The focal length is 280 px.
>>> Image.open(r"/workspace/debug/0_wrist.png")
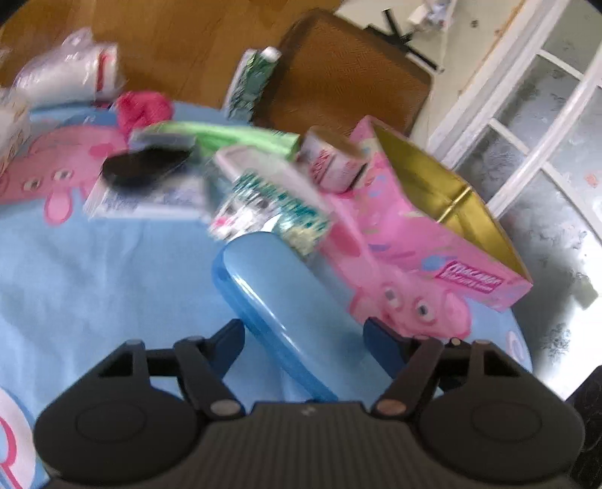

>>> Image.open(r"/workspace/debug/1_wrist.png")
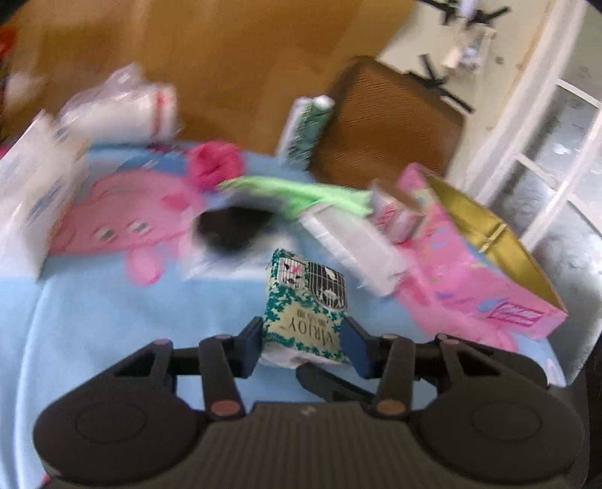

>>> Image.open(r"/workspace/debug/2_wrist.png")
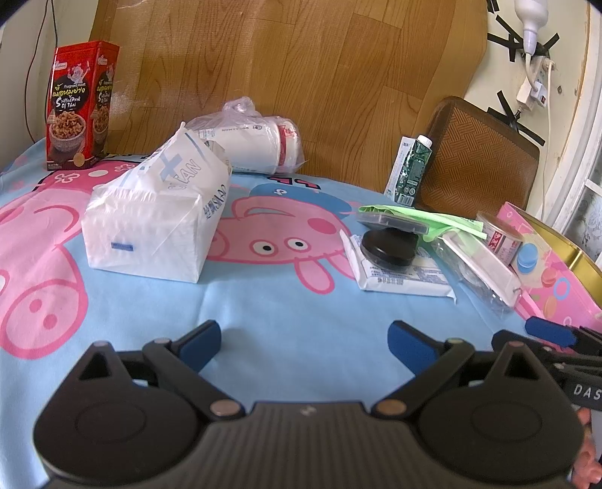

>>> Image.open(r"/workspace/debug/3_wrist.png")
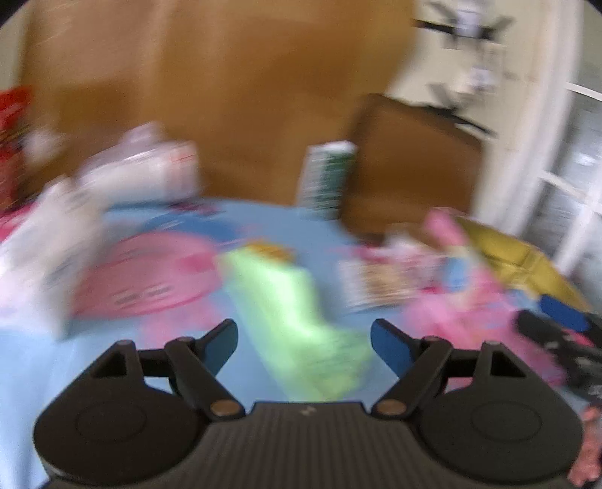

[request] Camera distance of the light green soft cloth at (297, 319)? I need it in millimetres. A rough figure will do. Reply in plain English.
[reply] The light green soft cloth at (297, 319) appears at a camera distance of 220 millimetres.
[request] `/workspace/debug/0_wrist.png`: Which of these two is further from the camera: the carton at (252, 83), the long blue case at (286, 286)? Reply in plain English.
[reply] Of the carton at (252, 83) and the long blue case at (286, 286), the one farther from the camera is the carton.
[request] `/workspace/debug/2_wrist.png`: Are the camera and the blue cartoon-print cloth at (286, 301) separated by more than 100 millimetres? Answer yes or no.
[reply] yes
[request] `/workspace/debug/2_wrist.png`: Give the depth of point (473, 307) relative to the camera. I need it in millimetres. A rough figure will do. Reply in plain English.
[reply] Point (473, 307) lies at roughly 241 millimetres from the camera.
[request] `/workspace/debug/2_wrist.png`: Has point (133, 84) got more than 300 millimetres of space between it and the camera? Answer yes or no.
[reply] yes
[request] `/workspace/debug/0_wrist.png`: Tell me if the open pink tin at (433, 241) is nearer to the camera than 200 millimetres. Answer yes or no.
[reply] no
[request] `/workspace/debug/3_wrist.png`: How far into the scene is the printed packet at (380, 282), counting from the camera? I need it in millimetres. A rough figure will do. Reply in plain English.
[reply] The printed packet at (380, 282) sits 292 millimetres from the camera.
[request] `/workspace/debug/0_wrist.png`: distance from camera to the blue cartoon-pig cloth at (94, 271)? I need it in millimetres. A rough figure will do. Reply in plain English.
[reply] From where the picture was taken, the blue cartoon-pig cloth at (94, 271) is about 139 millimetres away.
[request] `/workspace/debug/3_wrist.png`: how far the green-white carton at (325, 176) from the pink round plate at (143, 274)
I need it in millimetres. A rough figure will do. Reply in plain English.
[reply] The real-world distance between the green-white carton at (325, 176) and the pink round plate at (143, 274) is approximately 310 millimetres.
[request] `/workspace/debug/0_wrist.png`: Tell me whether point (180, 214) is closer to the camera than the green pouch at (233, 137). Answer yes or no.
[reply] yes
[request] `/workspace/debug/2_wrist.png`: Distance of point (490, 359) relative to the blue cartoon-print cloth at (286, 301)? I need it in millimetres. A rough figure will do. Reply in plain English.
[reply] The estimated distance from point (490, 359) to the blue cartoon-print cloth at (286, 301) is 136 millimetres.
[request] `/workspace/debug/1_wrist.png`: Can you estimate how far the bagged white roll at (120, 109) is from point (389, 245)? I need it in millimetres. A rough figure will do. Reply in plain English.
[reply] Taking depth into account, point (389, 245) and the bagged white roll at (120, 109) are 369 millimetres apart.
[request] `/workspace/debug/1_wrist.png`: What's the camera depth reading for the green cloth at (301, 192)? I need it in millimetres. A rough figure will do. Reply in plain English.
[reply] The distance between the lens and the green cloth at (301, 192) is 276 millimetres.
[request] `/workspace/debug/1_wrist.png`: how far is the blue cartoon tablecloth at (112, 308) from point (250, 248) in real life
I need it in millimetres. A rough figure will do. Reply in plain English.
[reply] The actual distance between point (250, 248) and the blue cartoon tablecloth at (112, 308) is close to 118 millimetres.
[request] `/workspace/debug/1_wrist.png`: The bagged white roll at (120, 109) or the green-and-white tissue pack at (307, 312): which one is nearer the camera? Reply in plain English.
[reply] Comparing the bagged white roll at (120, 109) and the green-and-white tissue pack at (307, 312), the smaller distance from the camera belongs to the green-and-white tissue pack.
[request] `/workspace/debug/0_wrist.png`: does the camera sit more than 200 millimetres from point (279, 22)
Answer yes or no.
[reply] yes
